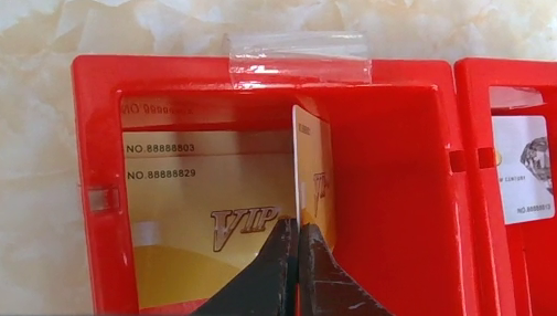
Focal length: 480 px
Input: For this image, is the camera closer to the point at <172, 187> or not, when compared with the point at <111, 96>? Answer yes or no.
Output: No
Input: Give me the depth of the point at <237, 77>. Answer in m.
Output: 0.132 m or so.
Input: am i right that the point at <50, 251> is further from camera than the point at <259, 286>
Answer yes or no.
Output: Yes
